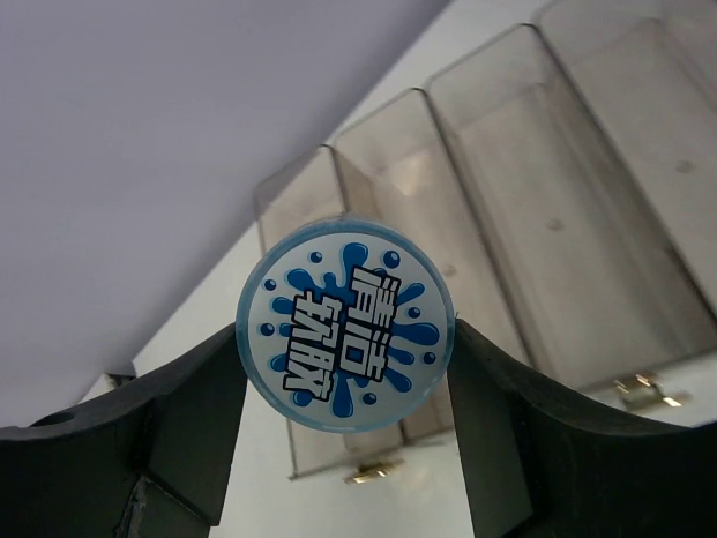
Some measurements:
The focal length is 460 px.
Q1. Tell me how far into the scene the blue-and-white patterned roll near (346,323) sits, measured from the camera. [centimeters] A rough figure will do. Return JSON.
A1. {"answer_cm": 13}

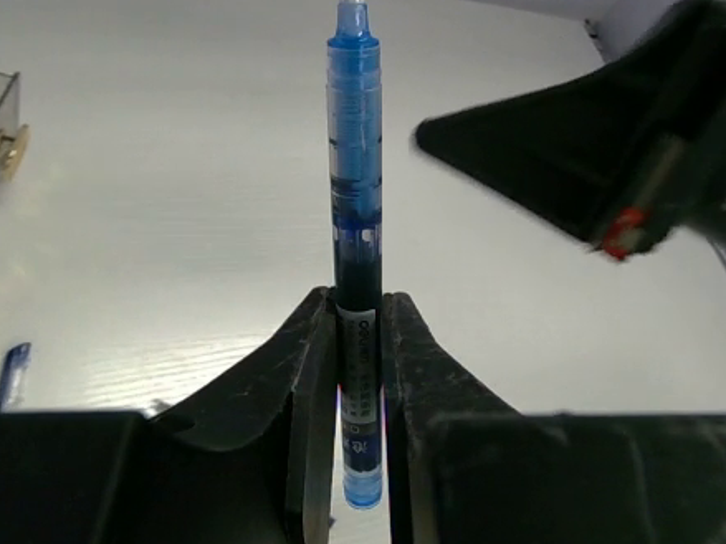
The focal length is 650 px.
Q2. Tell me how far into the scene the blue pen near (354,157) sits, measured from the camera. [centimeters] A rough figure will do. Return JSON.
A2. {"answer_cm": 11}

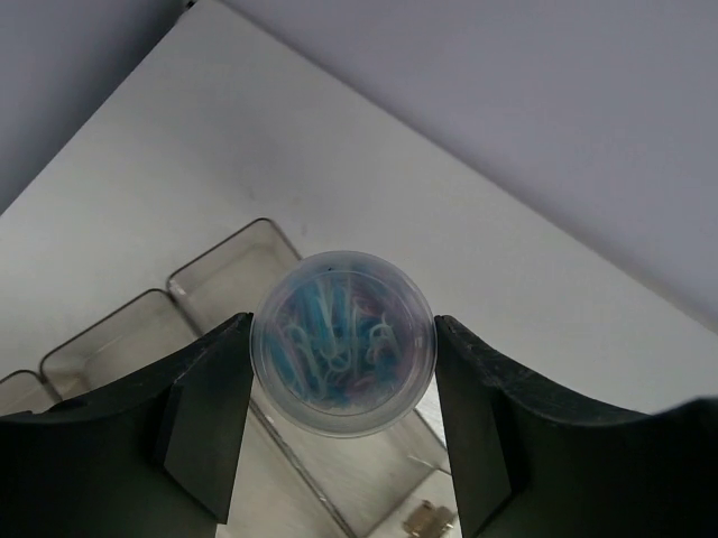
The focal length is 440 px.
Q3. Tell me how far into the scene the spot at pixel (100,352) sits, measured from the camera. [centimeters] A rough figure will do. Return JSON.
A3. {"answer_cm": 30}

